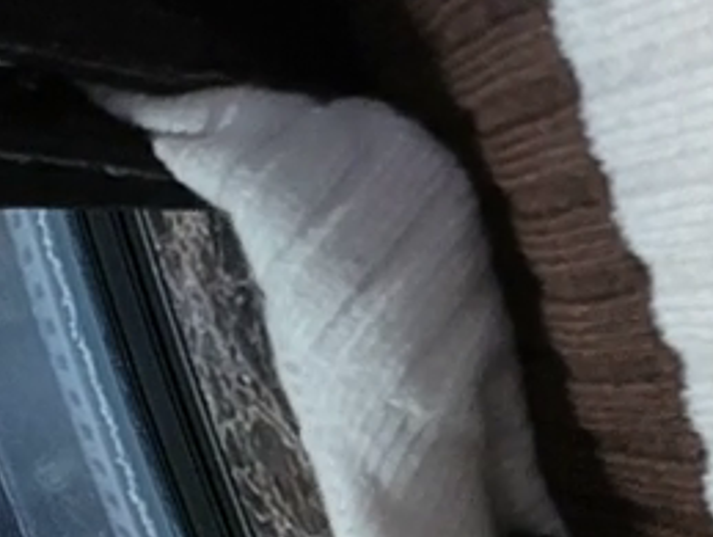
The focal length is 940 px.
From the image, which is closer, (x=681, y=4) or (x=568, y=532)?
(x=681, y=4)

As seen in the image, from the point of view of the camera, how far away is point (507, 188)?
0.074m

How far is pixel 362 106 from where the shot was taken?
0.075 meters

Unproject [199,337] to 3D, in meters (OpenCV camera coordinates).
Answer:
(-0.028, 0.012, 0.169)

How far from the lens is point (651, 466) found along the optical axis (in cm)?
7.1

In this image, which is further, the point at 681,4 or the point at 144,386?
the point at 144,386

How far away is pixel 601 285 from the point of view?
69 millimetres

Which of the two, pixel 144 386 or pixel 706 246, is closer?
pixel 706 246

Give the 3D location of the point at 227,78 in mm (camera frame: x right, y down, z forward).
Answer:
(-10, -15, 74)

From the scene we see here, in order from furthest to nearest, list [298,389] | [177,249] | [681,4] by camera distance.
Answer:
[177,249]
[298,389]
[681,4]

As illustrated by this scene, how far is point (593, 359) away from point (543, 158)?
0.054 feet

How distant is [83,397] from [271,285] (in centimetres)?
20.0

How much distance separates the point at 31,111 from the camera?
0.237 ft

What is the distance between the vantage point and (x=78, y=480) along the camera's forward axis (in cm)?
32.1

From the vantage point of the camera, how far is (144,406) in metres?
0.222

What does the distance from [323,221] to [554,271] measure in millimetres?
18

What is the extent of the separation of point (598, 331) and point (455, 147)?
0.064 feet

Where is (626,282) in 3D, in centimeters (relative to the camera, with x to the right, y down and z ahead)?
(1.9, 0.1, 6.6)

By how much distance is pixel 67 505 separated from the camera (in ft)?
1.196

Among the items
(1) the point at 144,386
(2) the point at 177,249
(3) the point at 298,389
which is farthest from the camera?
(1) the point at 144,386

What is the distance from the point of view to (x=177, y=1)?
7.3 cm

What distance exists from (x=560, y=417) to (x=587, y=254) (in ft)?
0.056

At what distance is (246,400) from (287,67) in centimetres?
8.9
